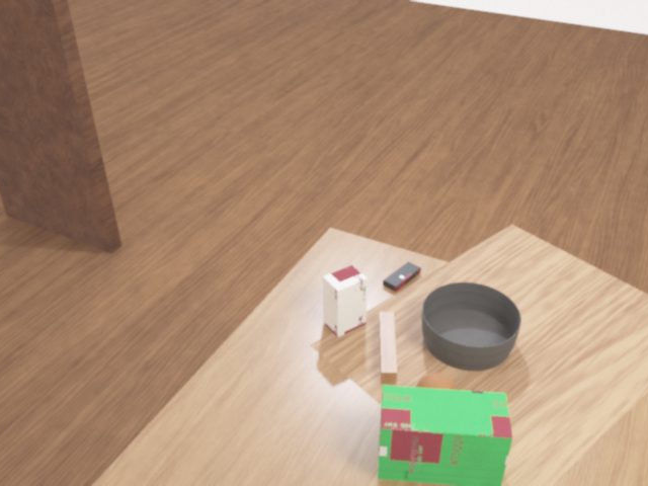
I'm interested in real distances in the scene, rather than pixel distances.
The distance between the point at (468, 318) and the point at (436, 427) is 0.320 m.
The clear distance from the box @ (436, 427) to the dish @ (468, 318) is 0.121 m.
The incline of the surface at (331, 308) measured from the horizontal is 90 deg.
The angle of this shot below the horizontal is 36 deg.
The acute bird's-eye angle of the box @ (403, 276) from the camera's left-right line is 47 deg.
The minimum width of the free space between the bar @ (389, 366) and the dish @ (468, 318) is 0.041 m.
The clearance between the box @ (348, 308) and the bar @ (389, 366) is 0.021 m.
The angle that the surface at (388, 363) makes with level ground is 0 deg.
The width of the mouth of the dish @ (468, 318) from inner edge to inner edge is 0.143 m.
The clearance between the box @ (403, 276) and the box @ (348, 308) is 0.084 m.
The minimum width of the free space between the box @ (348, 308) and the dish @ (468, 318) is 0.085 m.
